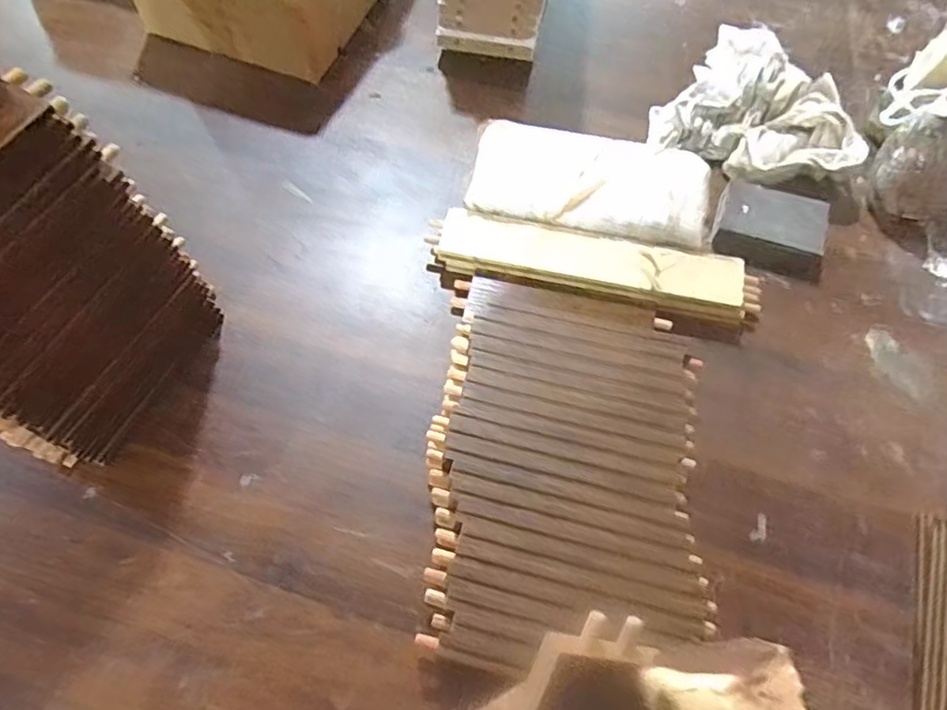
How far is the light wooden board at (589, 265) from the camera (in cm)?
57.7
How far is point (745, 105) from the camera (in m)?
0.63
